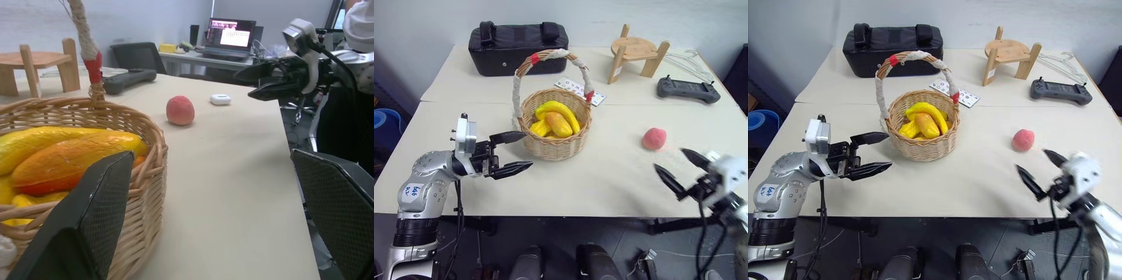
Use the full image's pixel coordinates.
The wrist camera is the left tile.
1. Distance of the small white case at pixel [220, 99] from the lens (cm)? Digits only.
63.0
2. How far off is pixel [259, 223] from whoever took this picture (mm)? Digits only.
266
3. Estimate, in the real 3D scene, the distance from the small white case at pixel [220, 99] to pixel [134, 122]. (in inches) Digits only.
15.7
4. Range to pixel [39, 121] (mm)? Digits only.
266
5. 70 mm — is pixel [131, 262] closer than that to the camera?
No
